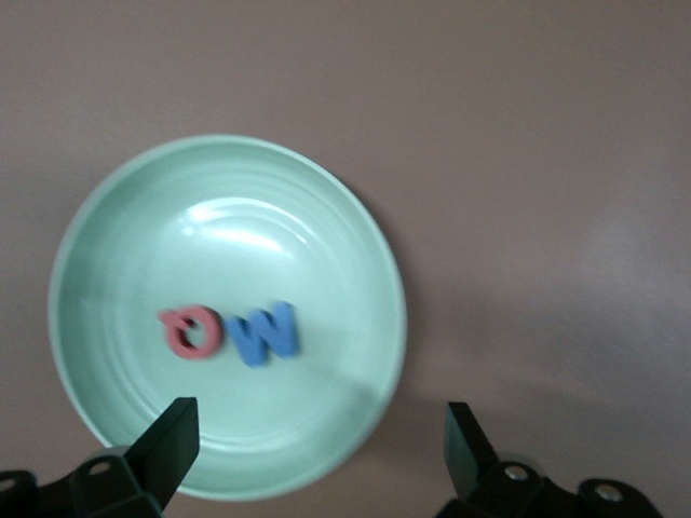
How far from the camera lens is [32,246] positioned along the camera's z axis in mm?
266

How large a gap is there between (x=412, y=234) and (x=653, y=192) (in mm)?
135

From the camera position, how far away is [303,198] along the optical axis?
0.24m

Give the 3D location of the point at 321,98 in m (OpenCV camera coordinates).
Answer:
(-0.016, -0.098, 0.247)

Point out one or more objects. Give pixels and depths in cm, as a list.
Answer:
- mint green plate (131,227): 24.7 cm
- red letter (191,334): 25.2 cm

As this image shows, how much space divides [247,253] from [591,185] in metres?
0.20

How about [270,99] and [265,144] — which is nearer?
[265,144]

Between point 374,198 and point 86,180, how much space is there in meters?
0.18

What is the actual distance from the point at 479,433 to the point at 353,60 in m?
0.21

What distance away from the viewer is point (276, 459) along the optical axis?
0.24m

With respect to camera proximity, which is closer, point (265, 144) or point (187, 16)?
point (265, 144)

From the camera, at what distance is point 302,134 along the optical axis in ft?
0.81

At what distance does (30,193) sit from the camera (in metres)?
0.27

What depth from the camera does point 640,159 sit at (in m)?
0.23

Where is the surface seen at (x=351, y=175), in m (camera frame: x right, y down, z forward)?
(0.001, -0.052, 0.246)

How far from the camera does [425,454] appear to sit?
0.25 metres

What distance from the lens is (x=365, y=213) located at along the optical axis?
0.719 feet
